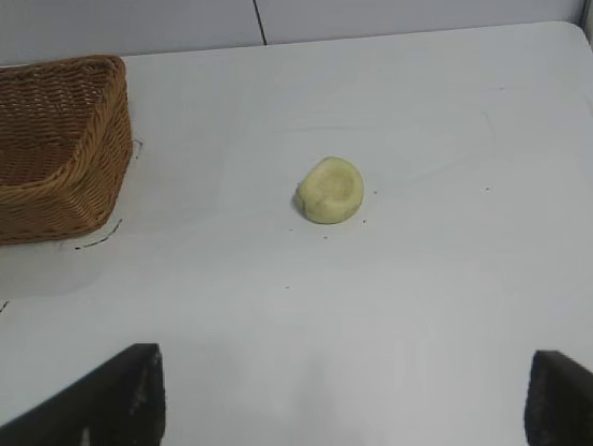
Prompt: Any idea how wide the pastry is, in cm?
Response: around 6.3 centimetres

